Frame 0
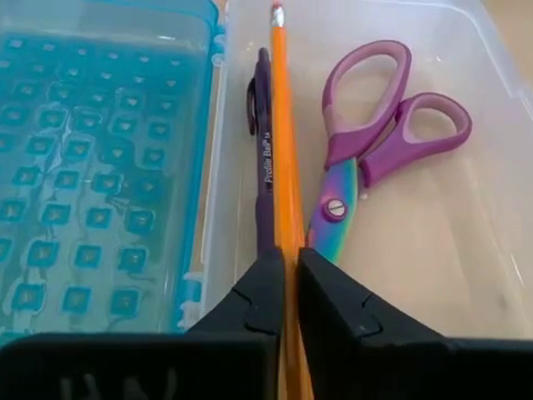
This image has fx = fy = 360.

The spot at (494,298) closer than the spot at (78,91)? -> yes
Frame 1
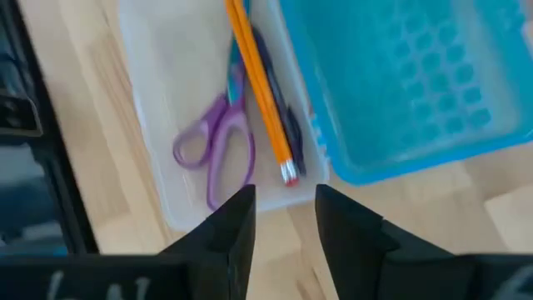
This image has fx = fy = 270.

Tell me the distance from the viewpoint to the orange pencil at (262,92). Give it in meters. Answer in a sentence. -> The orange pencil at (262,92) sits 0.222 meters from the camera.
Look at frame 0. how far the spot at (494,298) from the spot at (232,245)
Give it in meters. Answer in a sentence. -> As the crow flies, the spot at (494,298) to the spot at (232,245) is 0.110 meters.
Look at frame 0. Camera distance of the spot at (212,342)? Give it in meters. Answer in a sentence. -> The scene depth at the spot at (212,342) is 0.035 meters.
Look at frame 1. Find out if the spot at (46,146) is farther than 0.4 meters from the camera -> no
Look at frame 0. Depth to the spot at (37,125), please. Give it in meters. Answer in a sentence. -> The distance from the camera to the spot at (37,125) comes out to 0.178 meters.
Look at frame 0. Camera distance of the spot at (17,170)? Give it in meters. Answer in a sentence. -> The z-distance from the camera to the spot at (17,170) is 0.163 meters.
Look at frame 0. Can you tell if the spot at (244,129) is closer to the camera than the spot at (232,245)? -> no
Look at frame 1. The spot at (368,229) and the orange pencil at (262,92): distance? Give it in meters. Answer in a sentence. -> Measured in 3D, the distance from the spot at (368,229) to the orange pencil at (262,92) is 0.170 meters.
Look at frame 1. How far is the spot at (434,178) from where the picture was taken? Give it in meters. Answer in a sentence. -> Seen from the camera, the spot at (434,178) lies at a depth of 0.216 meters.
